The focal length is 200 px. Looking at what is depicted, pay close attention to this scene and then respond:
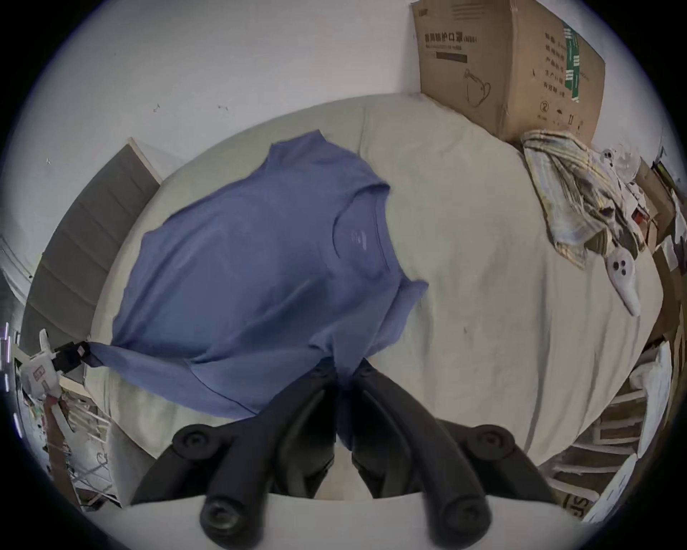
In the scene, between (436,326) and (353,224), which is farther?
(353,224)

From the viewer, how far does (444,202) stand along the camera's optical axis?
25.7 centimetres

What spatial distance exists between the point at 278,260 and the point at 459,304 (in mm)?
216

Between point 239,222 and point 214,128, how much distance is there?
0.884 metres

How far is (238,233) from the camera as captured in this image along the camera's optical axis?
11.37 inches

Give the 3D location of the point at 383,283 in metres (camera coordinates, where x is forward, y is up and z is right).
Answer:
(0.205, -0.009, 0.041)

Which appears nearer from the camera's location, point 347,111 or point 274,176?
point 274,176

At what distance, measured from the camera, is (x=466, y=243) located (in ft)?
0.718

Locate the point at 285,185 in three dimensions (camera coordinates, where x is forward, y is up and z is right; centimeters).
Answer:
(32.9, 15.9, -10.2)

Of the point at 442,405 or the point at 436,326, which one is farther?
the point at 436,326

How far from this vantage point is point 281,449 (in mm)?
43

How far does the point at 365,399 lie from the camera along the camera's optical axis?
0.236 ft

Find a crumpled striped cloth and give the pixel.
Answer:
(569,198)

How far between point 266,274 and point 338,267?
9.0 centimetres

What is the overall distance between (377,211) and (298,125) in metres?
0.543

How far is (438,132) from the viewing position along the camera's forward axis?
37.8 cm

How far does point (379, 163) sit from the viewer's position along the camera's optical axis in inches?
13.06

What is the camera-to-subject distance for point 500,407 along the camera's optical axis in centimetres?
12.6
